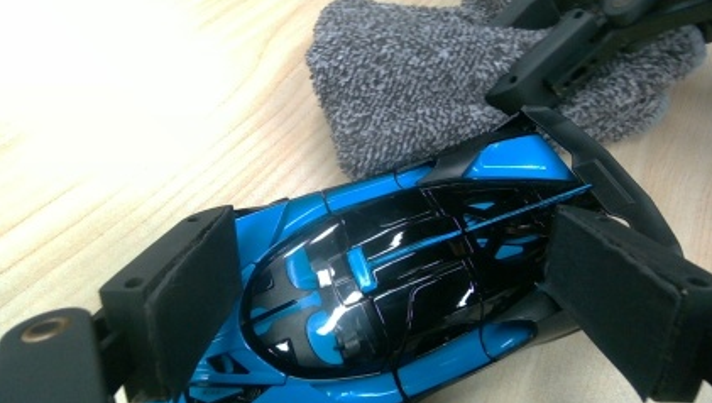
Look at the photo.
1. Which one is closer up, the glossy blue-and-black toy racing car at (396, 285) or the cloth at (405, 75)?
The closer one is the glossy blue-and-black toy racing car.
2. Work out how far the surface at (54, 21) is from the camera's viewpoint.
Close to 183 millimeters.
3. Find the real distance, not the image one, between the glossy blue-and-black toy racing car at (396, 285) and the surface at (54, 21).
Somewhere around 216 millimeters.
